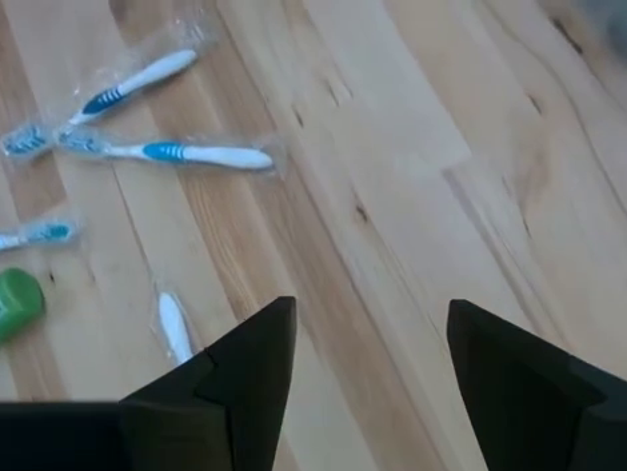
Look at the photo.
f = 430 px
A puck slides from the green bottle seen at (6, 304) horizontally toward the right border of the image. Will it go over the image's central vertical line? yes
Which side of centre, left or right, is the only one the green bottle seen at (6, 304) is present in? left
